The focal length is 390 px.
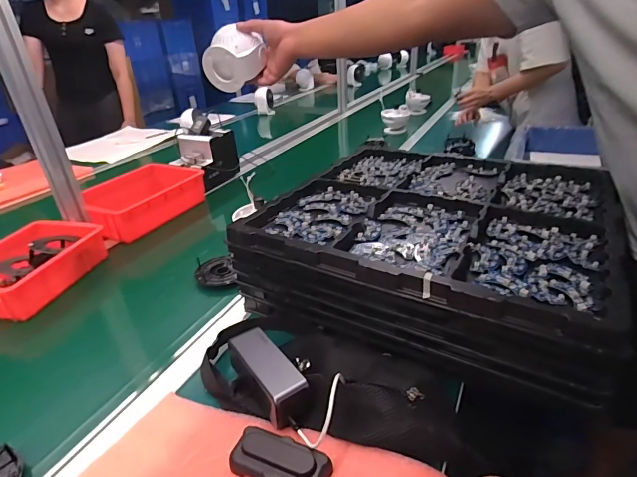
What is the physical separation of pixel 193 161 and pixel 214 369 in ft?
2.580

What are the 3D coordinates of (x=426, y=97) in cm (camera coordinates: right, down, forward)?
(54.4, -71.0, 199.0)

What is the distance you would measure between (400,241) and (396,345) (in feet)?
0.500

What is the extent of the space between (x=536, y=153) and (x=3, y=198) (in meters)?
1.642

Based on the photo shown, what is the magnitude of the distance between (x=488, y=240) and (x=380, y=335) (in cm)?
21.5

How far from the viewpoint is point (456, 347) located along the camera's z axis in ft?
1.577

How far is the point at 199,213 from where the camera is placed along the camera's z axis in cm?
112.0

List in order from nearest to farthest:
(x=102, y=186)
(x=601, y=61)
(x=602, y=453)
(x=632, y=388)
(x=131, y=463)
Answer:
(x=131, y=463), (x=601, y=61), (x=632, y=388), (x=602, y=453), (x=102, y=186)

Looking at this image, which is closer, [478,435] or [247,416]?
[247,416]

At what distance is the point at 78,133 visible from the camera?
208.2cm

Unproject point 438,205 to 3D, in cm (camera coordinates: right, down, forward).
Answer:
(21.0, -5.7, 68.7)

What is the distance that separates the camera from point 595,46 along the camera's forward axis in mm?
625

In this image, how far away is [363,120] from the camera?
2.134m

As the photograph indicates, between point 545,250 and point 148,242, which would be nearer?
point 545,250

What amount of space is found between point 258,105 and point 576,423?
188.9cm

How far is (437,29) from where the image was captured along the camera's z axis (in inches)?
27.91

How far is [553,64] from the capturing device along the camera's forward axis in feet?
3.907

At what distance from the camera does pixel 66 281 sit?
0.771m

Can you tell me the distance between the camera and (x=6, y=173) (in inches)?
52.36

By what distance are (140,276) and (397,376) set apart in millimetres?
799

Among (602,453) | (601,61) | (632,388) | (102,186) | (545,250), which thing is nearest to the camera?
(545,250)

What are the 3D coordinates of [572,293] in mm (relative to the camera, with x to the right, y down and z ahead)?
(301, 65, 461)

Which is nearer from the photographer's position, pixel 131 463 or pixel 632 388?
pixel 131 463
